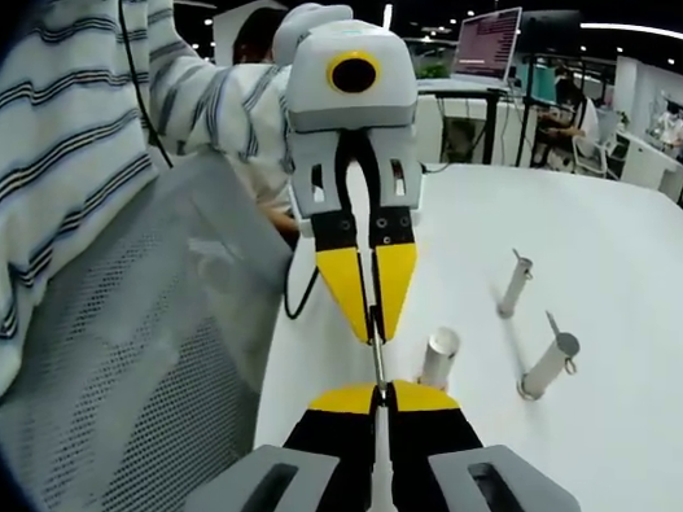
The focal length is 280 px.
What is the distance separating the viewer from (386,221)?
138 millimetres

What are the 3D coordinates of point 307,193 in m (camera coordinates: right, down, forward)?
(-0.019, -0.033, 0.145)

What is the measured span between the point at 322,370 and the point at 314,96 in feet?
0.634

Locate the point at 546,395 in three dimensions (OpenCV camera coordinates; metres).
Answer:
(0.158, 0.112, 0.151)

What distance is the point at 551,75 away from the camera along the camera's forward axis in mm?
1071

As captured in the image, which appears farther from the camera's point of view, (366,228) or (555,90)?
(555,90)

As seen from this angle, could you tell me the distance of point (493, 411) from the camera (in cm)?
15.6

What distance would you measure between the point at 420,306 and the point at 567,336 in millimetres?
140

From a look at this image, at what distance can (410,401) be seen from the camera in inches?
3.49

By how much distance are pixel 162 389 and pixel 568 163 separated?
8.839ft

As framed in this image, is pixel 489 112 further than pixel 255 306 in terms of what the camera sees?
Yes

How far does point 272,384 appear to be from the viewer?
0.201 m

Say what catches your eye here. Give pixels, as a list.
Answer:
- held cotter pin [376,358]

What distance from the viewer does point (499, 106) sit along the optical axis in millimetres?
1522

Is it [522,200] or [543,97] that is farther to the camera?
[543,97]

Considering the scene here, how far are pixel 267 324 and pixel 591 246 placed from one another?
17.64 inches

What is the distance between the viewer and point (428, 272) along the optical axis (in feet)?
0.928

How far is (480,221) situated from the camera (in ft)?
1.155
